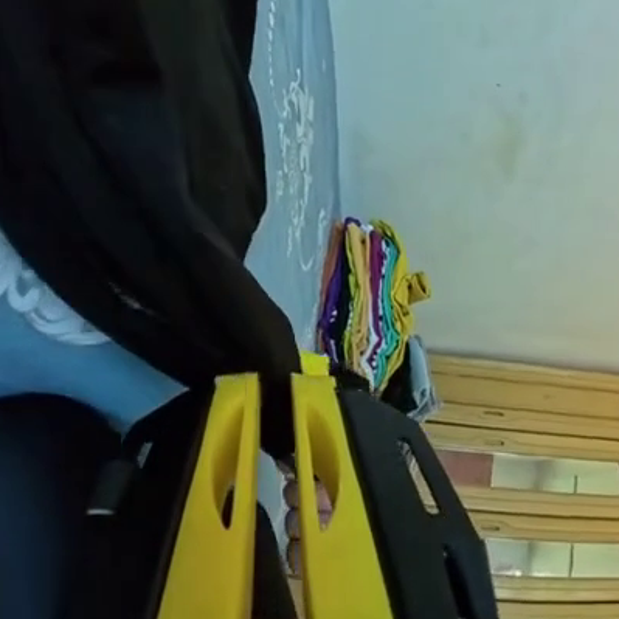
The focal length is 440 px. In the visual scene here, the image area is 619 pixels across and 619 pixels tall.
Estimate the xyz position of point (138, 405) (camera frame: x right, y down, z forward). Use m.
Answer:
(-0.108, 0.058, 0.259)

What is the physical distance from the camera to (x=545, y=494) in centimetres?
161.6

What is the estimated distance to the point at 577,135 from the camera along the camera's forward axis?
1007 mm

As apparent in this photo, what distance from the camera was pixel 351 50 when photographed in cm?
95.7

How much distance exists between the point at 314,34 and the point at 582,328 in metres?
1.55

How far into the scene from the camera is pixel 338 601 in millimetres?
60

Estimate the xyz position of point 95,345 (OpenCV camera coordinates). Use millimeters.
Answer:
(-105, 14, 198)

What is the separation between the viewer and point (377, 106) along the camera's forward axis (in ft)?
3.53

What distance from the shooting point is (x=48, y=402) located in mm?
223

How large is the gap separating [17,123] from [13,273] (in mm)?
60

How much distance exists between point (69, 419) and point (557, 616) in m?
1.98

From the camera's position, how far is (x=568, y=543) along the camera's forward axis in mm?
1495

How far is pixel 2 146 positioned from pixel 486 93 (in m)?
1.12

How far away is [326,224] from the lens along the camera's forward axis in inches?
42.96

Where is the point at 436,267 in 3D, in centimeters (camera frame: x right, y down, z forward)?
(45.8, -16.0, 156.4)

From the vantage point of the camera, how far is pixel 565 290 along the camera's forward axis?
150.7 centimetres

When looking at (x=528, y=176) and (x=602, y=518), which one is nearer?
(x=528, y=176)

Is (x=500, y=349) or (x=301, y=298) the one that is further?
(x=500, y=349)

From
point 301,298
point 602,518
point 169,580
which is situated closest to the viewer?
point 169,580

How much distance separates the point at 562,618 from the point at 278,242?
1854 mm

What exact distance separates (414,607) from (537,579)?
6.396ft

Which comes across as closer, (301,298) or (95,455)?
(95,455)

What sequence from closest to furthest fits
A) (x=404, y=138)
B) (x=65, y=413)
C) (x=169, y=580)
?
(x=169, y=580), (x=65, y=413), (x=404, y=138)
